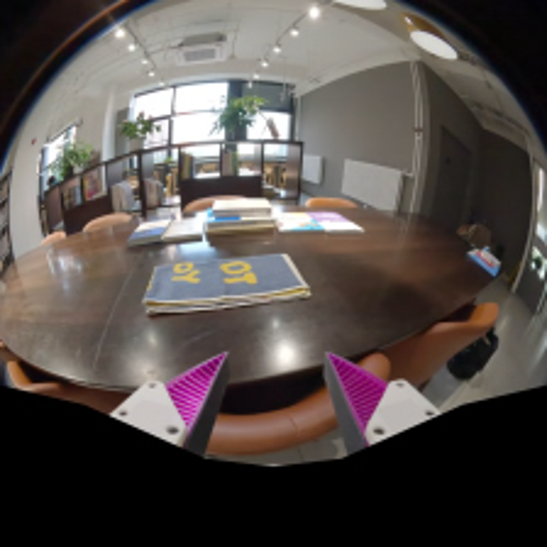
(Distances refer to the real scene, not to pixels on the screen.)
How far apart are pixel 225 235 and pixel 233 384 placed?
56.5cm

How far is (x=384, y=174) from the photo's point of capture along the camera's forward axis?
8.474ft

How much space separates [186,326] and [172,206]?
1.748m

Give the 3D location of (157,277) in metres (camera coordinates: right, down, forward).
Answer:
(-0.287, 0.011, 0.472)

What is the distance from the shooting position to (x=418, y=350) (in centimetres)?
41.9

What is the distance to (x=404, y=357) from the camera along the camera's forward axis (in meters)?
0.424

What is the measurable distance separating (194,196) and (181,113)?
4950mm

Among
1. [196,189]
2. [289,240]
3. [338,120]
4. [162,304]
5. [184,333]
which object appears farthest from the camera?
[338,120]

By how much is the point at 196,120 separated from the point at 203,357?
6397mm

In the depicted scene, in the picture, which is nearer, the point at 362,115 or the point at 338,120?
the point at 362,115

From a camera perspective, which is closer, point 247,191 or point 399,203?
point 247,191

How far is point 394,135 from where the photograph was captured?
2.242 m

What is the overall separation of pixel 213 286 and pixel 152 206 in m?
1.685

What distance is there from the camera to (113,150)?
12.491ft

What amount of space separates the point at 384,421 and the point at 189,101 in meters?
6.786

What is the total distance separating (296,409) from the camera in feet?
0.827

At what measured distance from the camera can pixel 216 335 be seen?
0.358 m

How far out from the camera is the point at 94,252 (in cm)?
62.5

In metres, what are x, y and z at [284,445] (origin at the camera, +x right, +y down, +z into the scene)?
(0.014, 0.227, 0.210)

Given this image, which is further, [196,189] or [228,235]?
[196,189]

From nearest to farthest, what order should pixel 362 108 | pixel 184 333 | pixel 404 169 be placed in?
pixel 184 333, pixel 404 169, pixel 362 108

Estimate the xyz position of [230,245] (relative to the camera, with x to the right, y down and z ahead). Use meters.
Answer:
(-0.140, -0.089, 0.680)

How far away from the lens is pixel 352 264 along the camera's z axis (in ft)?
1.999
